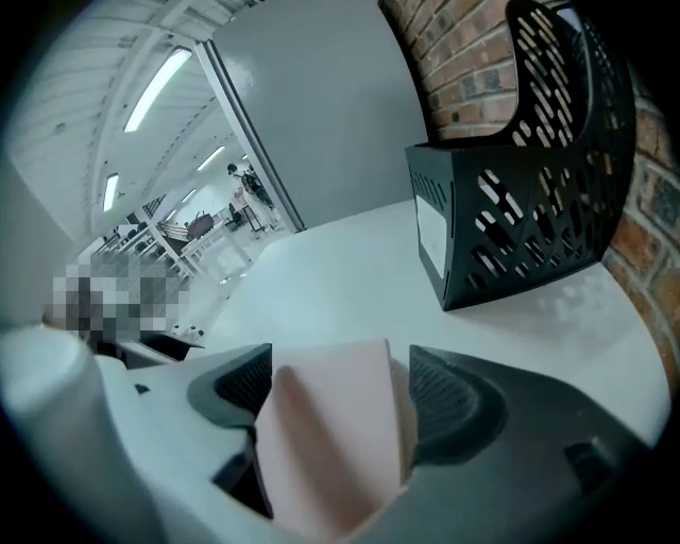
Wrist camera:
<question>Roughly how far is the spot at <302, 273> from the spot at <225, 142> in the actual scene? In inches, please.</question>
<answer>200.6 inches</answer>
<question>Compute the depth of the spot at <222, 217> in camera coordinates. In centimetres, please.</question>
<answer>About 418.3 centimetres from the camera.</answer>
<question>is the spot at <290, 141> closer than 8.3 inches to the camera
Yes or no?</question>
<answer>no</answer>
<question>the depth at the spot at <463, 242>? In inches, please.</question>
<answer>It's about 3.3 inches away.</answer>
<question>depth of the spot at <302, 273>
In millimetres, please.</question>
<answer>262 millimetres.</answer>
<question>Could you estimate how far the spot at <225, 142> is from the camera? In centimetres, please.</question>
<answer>I'd say 293.7 centimetres.</answer>
